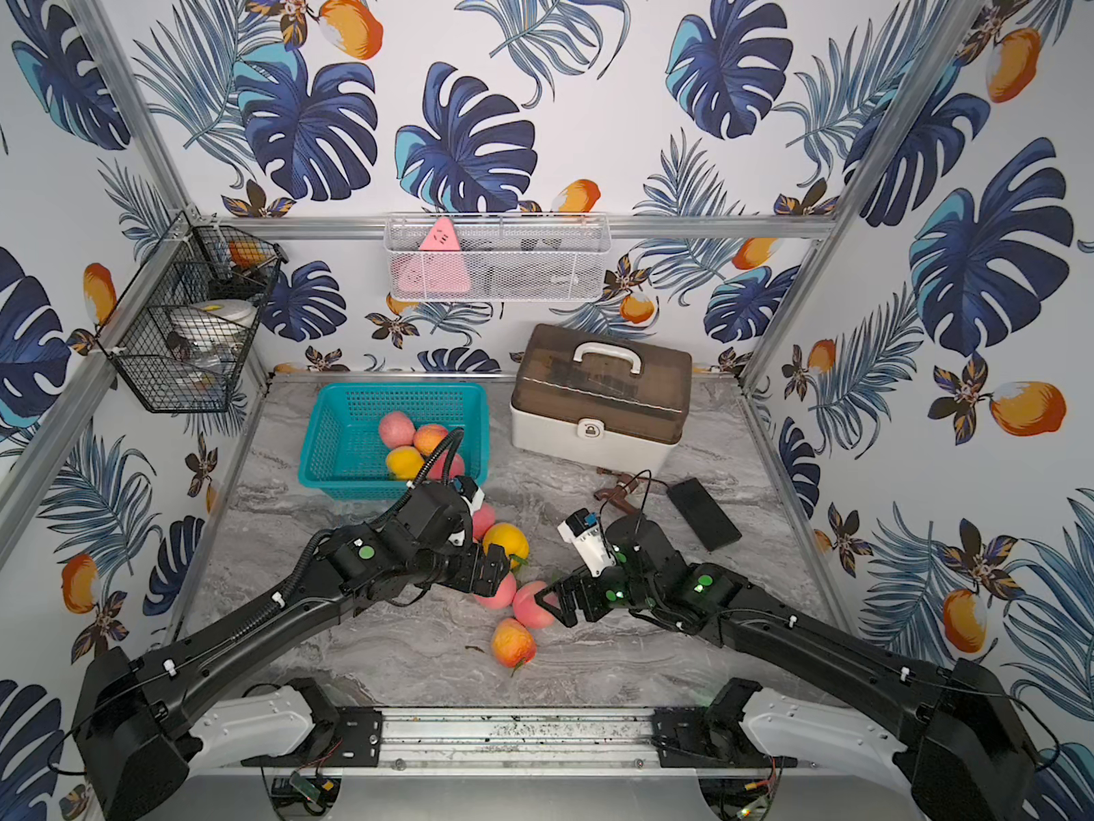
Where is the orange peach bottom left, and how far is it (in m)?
(514, 644), 0.792 m
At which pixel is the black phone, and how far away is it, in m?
(699, 508), 0.998 m
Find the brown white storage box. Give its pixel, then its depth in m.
(580, 395), 0.932 m
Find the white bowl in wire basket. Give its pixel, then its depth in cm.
(215, 326), 81.8 cm
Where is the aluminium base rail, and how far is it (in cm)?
(351, 741), 75.2 cm
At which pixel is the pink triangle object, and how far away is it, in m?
(439, 267), 0.910 m
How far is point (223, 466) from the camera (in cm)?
112.1
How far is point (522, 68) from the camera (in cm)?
76.8
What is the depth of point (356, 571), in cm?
51.5
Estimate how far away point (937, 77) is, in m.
0.75
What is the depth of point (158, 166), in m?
0.85
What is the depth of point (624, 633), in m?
0.86
